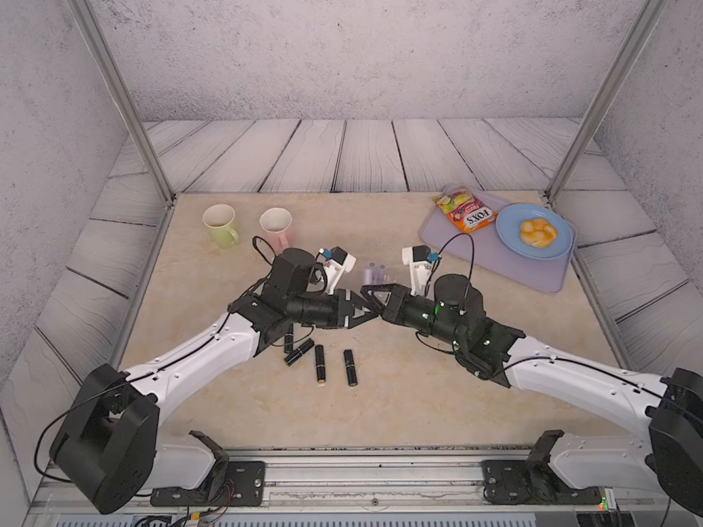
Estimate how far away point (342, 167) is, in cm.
120.1
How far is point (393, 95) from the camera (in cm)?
102.3
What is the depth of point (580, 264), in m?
1.121
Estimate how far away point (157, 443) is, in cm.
51.9
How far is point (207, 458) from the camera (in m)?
0.626
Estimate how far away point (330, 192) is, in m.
1.275
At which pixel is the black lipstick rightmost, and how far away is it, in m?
(350, 365), 0.883 m
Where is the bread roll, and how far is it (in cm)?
(538, 233), 108.9 cm
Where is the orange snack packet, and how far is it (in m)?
(463, 209), 1.148 m
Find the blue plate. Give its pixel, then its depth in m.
(535, 232), 1.083 m
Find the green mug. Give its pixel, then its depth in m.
(216, 218), 1.069 m
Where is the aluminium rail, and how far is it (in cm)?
(297, 483), 75.9 cm
